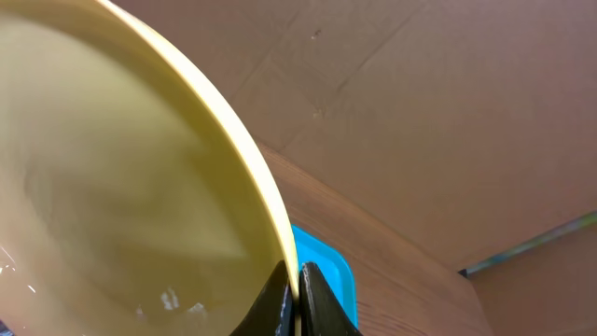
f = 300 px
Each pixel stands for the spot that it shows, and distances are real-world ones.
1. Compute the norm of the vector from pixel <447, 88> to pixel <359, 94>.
16.0 centimeters
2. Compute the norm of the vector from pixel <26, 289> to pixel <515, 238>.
96.8 centimeters
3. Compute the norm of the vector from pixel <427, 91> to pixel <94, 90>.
56.5 centimeters
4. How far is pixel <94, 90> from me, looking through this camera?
10.5 centimeters
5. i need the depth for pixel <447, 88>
55.5 centimeters
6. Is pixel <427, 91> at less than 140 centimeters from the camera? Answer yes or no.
Yes
